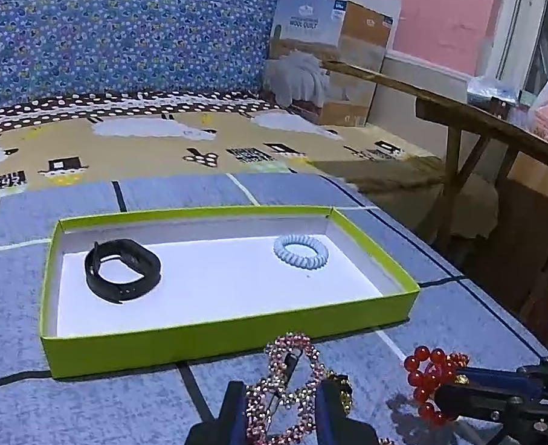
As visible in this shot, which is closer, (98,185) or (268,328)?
(268,328)

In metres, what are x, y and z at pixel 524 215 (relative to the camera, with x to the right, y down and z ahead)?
(0.894, -0.067, 1.123)

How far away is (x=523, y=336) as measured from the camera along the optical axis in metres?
0.311

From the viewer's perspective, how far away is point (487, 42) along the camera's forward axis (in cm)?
115.5

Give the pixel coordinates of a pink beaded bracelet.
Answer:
[286,394]

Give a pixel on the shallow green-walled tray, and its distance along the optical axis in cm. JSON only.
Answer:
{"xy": [225, 334], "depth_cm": 21.7}

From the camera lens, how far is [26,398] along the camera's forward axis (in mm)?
161

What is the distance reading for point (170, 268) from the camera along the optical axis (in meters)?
0.301

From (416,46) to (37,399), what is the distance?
1671 mm

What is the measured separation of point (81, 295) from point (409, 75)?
59.93 inches

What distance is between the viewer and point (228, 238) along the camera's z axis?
36.1 cm

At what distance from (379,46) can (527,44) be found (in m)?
0.610

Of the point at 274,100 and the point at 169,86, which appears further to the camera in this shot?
the point at 274,100

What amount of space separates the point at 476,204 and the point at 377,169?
399mm

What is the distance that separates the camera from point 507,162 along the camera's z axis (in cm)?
117.1

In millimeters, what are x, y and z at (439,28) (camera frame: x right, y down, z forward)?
(662, -840, 1287)

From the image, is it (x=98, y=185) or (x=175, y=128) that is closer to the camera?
(x=98, y=185)

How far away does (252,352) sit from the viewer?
0.234 meters

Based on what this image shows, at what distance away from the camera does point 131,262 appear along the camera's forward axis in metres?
0.289
